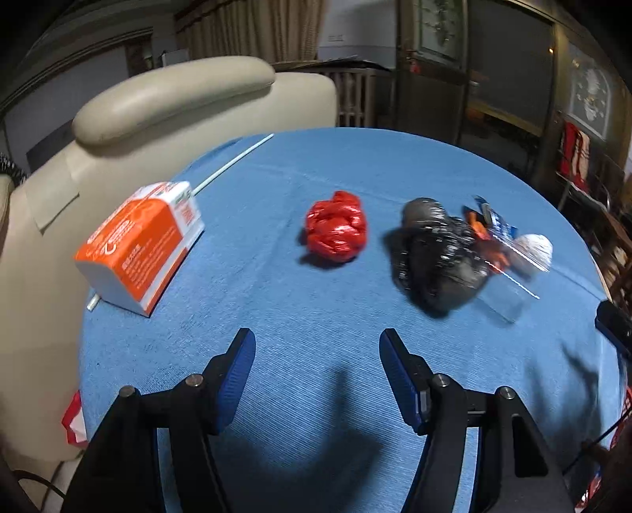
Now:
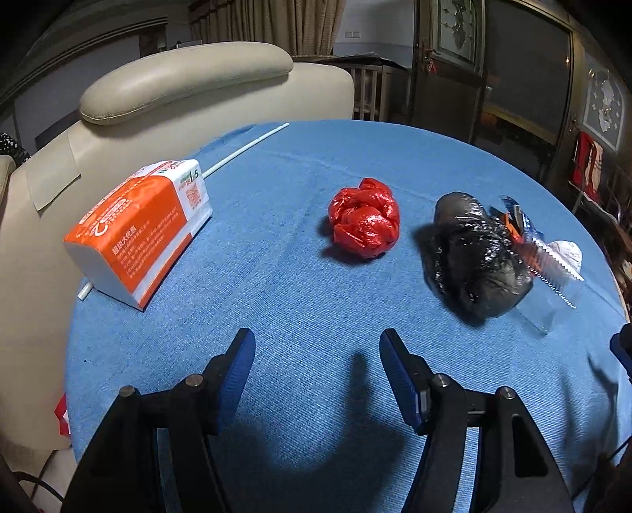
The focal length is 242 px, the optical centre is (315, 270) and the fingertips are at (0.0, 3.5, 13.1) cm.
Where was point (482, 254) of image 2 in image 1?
[440, 254]
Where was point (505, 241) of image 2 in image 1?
[466, 240]
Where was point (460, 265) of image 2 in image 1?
[421, 264]
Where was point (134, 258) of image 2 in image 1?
[140, 271]
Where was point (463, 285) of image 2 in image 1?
[424, 282]
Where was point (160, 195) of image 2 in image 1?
[159, 216]
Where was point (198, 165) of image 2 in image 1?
[189, 186]
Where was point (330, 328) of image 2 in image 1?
[307, 324]
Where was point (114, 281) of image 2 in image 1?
[122, 293]
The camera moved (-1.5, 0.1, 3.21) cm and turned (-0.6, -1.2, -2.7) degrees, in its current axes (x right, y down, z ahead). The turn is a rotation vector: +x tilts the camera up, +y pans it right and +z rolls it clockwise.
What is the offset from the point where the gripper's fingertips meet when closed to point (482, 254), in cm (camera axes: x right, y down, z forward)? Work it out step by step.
Match in image 1: (440, 254)
Lens distortion: too large to triangulate
Depth: about 14.7 cm
Right of the camera: about 12.3 cm
Down from the camera: about -1.2 cm
Offset = (right, down, depth) - fingertips = (12.3, -1.2, 14.7) - (0.0, 3.5, 13.1) = (12.3, -4.7, 1.6) cm
Between the fingers? no
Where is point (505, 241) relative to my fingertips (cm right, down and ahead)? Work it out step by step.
Match in image 1: (466, 240)
Lens distortion: too large to triangulate
Depth: about 14.8 cm
Right of the camera: about 15.1 cm
Down from the camera: about -2.3 cm
Offset = (right, down, depth) - fingertips = (15.1, -2.3, 14.8) - (0.0, 3.5, 13.1) = (15.1, -5.8, 1.7) cm
Between the fingers? no
